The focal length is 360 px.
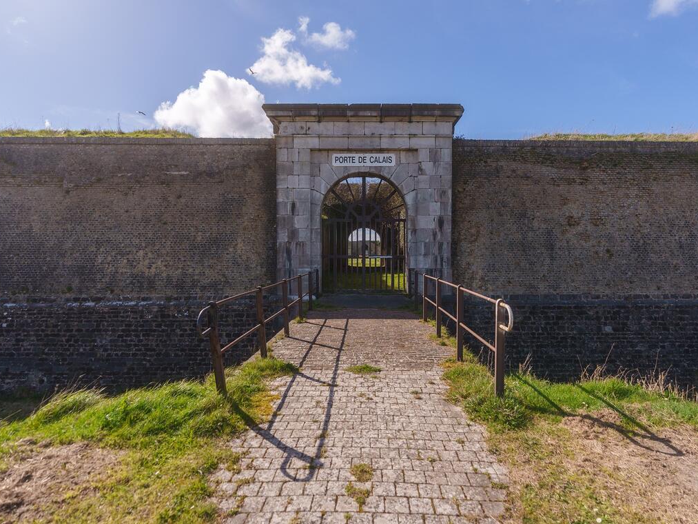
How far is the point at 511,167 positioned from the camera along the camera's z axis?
992 cm

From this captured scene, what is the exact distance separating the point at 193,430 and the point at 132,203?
9087 mm

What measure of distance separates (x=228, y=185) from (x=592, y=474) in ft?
32.4

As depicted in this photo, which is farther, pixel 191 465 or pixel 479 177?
pixel 479 177

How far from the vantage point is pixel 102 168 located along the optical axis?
33.9ft

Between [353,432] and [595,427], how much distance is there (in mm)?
2090

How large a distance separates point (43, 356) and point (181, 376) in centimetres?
342

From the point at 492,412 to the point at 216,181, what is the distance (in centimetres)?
930

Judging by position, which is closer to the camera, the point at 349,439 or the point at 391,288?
the point at 349,439

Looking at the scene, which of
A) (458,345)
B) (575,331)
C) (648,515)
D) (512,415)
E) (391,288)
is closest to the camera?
(648,515)

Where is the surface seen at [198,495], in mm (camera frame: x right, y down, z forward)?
(-923, 1431, 2243)

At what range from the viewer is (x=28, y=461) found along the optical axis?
2.66m

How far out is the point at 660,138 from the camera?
1146 cm

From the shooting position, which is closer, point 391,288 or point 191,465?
point 191,465

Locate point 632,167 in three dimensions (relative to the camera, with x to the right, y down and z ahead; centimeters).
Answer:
(790, -264, 978)

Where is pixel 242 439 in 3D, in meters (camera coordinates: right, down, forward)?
(-0.85, 1.41, 2.90)

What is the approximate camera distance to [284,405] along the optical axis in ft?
11.5

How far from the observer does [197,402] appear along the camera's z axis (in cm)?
333

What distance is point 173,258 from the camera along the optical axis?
986 centimetres

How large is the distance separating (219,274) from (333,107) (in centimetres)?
532

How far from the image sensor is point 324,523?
6.69 feet

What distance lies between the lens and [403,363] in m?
4.69

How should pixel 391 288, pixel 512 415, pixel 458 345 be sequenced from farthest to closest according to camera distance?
1. pixel 391 288
2. pixel 458 345
3. pixel 512 415
